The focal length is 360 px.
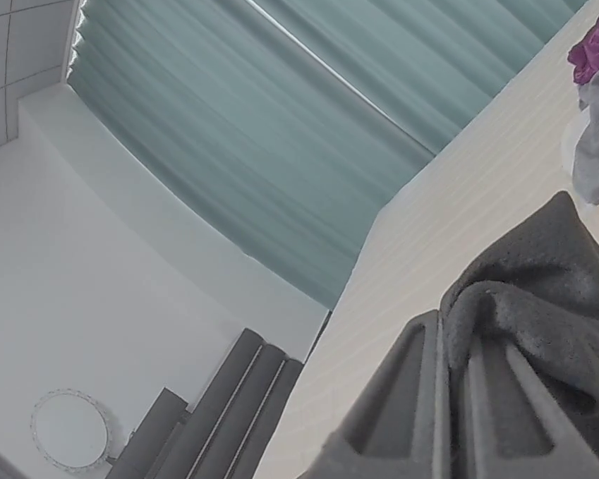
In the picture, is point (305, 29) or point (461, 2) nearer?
point (461, 2)

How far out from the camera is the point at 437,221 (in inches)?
36.64

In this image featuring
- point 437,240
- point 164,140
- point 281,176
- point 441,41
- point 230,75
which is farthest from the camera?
point 164,140

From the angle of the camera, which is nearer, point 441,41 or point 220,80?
point 441,41

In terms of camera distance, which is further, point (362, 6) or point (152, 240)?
point (152, 240)

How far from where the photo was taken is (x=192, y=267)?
274.5 cm

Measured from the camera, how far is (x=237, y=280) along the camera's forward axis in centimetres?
283.4

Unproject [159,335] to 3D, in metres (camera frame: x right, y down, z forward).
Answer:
(-0.962, 0.665, 2.647)

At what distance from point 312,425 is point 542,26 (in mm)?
1653

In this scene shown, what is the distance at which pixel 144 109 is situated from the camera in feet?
8.38

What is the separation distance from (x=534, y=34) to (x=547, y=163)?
42.56 inches

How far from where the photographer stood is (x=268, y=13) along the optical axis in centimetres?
168.8

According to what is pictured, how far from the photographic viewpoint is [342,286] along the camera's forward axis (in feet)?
8.96

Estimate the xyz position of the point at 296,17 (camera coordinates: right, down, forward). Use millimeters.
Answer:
(-78, -1064, 1630)

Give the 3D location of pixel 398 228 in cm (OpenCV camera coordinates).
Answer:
(34.0, -3.2, 127.5)

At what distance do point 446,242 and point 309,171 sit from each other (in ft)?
4.82

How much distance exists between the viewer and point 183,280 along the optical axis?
8.954 feet

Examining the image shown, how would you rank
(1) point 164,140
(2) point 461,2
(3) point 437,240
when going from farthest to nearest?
1. (1) point 164,140
2. (2) point 461,2
3. (3) point 437,240

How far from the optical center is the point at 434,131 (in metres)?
1.67

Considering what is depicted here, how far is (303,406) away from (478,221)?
26.58 inches

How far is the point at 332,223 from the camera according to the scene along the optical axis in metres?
2.37

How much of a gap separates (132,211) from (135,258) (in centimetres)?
32.5

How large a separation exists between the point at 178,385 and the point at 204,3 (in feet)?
7.63
